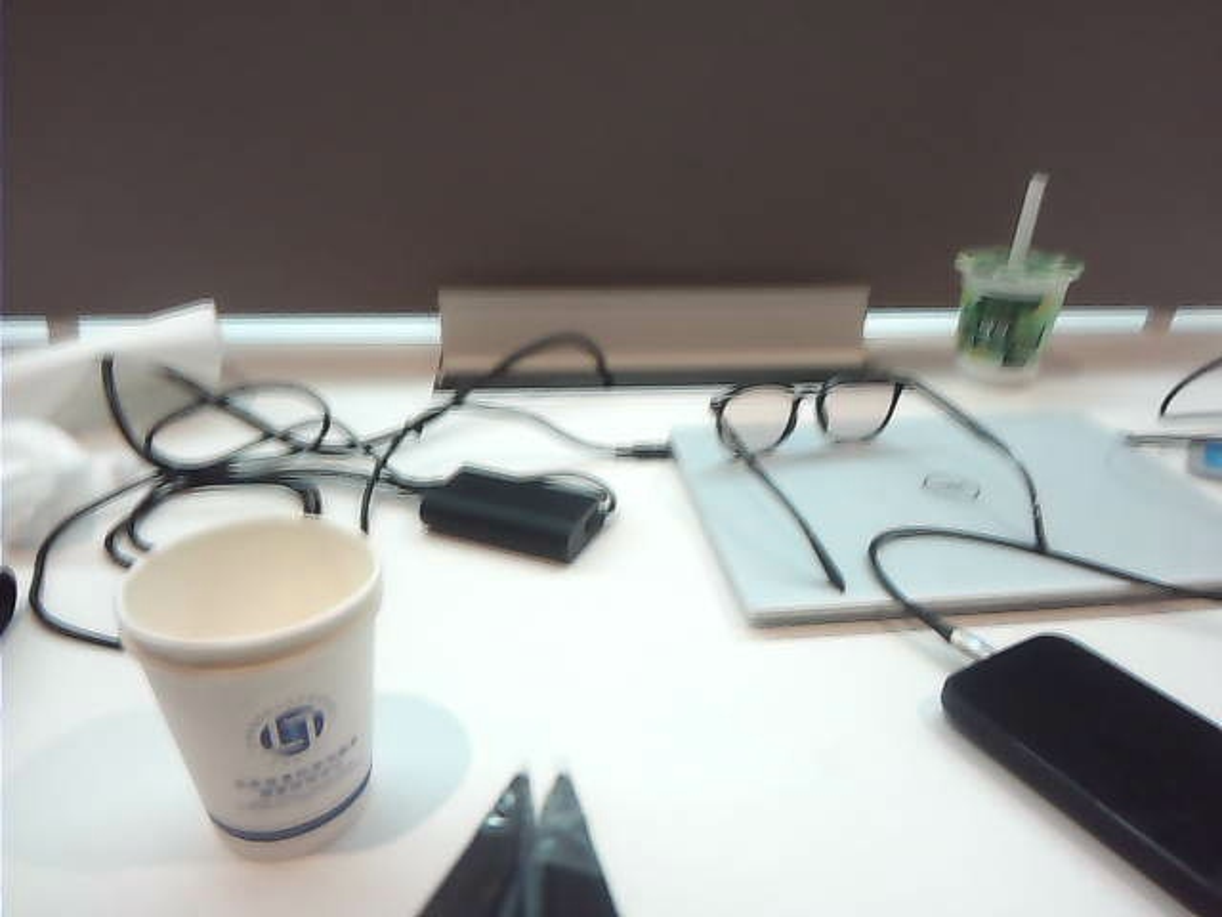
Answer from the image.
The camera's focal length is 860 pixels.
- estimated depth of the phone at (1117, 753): 12.6 inches
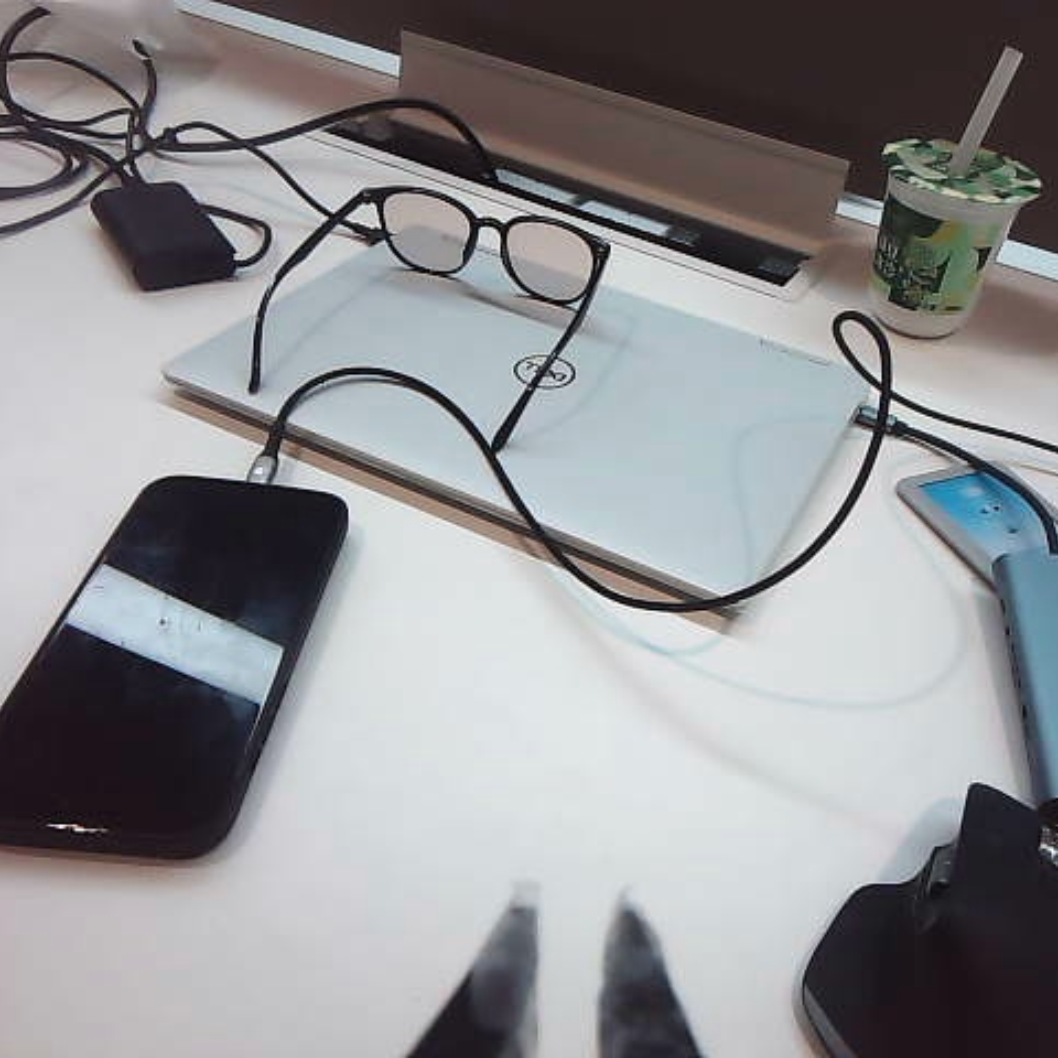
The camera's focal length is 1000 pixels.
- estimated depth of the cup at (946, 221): 22.0 inches
